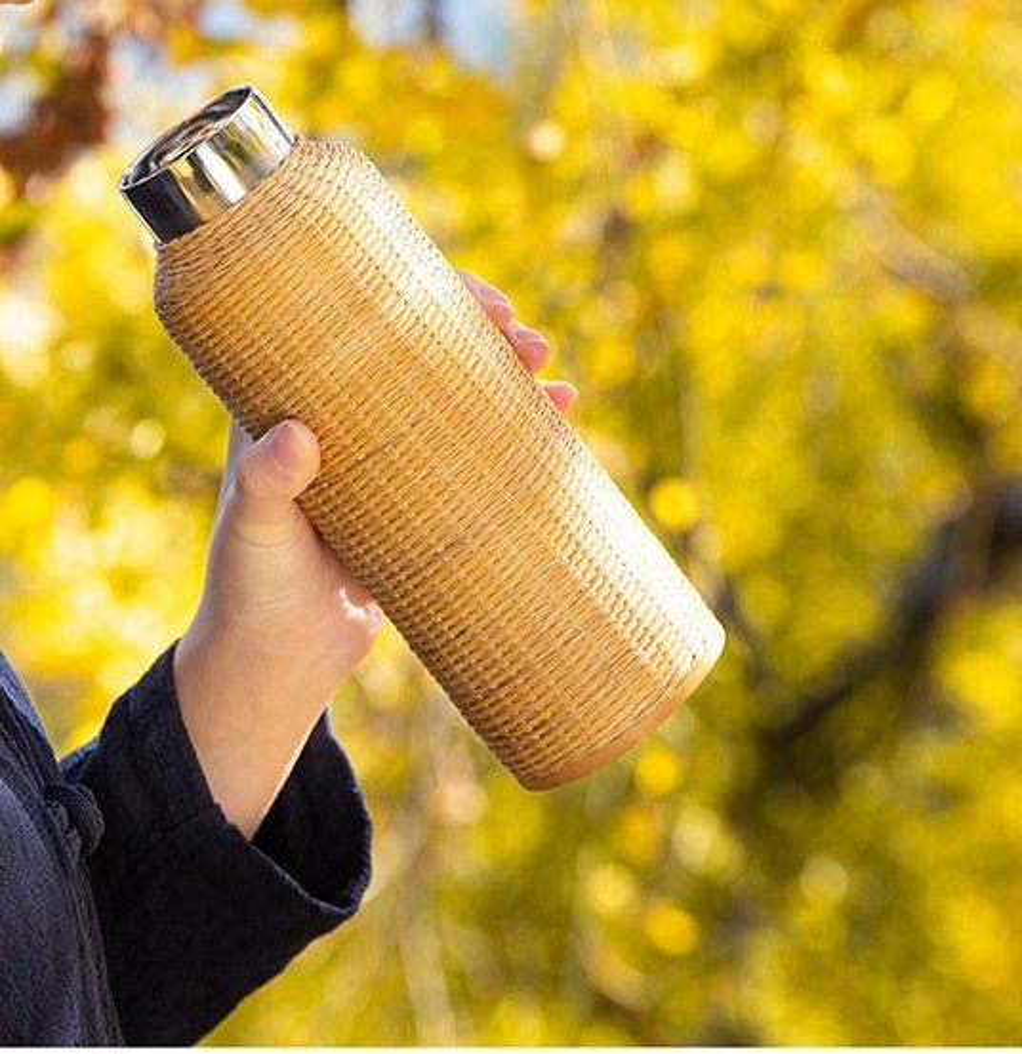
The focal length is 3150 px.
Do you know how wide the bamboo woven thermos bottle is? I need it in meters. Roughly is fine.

0.08

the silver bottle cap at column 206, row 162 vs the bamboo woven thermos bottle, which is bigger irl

bamboo woven thermos bottle

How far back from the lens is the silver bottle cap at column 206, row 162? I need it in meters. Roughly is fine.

0.89

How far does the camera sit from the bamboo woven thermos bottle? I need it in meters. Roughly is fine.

0.91

